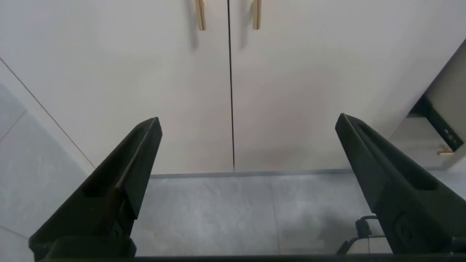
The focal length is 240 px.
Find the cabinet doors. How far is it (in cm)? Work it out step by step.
Position in the image: (292, 86)
Edge pixels: (232, 85), (427, 85)
Size in pixels = 427 − 232 = 195 px
Physical size ≈ 39.1 cm
Distance from the camera = focal length × physical size ÷ size in pixels = 240 × 39.1 ÷ 195 = 48.1 cm
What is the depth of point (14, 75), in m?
0.41
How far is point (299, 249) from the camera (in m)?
0.64
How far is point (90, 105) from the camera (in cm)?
46.5
